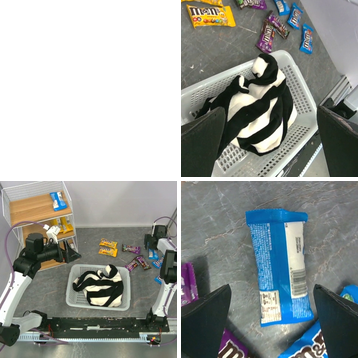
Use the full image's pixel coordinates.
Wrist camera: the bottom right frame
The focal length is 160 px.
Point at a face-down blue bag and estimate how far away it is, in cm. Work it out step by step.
Position in the image: (280, 266)
Edge pixels: (275, 208), (288, 323)
Size in the image = sqrt((288 - 275)^2 + (323 - 208)^2) = 116 px
True size: about 12.9 cm
Distance = focal length * true size / size in the image = 160 * 12.9 / 116 = 17.8 cm
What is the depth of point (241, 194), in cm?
16.9
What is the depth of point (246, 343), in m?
0.203
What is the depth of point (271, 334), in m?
0.204
